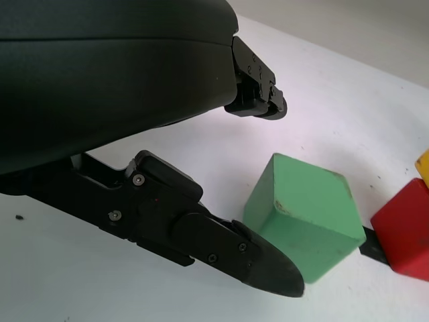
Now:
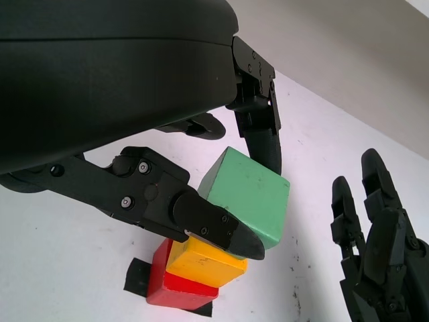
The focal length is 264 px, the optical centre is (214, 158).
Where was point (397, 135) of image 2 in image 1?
out of view
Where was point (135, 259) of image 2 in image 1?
hidden
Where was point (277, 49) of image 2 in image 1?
[385, 35]
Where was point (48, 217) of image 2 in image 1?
[255, 176]
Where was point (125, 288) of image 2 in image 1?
[362, 253]
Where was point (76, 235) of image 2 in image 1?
hidden
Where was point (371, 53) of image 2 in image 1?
out of view
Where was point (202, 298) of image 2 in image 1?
out of view
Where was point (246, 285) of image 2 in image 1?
out of view
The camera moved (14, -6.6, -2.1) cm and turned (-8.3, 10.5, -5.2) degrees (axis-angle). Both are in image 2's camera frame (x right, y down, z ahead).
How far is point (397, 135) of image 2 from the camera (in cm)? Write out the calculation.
Match in image 1: out of view, so can't triangulate
Depth ≈ 70.5 cm
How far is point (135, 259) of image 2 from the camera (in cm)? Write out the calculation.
Match in image 1: hidden, so can't triangulate
Depth ≈ 24.3 cm
